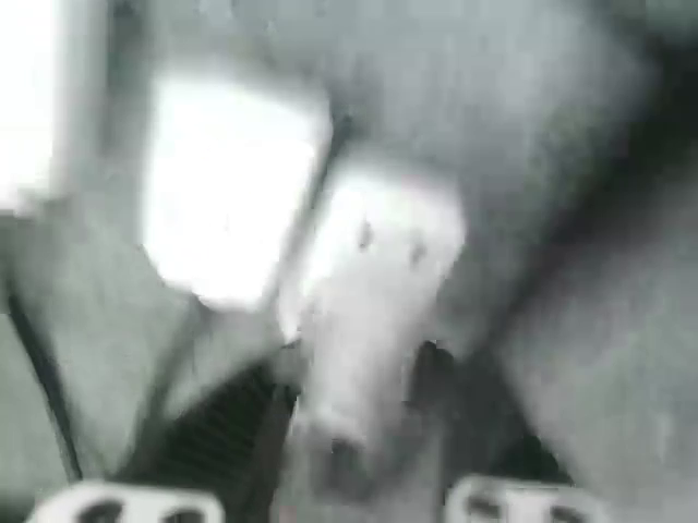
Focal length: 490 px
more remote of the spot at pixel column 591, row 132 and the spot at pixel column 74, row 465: spot at pixel column 74, row 465
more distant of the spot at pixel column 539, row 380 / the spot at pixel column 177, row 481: spot at pixel column 539, row 380
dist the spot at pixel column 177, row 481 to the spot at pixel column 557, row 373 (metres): 0.112
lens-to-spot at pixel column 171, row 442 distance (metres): 0.087
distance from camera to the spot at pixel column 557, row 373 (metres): 0.148
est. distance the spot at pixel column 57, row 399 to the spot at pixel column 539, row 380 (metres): 0.156
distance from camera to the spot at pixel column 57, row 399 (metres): 0.164
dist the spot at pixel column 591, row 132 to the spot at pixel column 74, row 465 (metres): 0.202
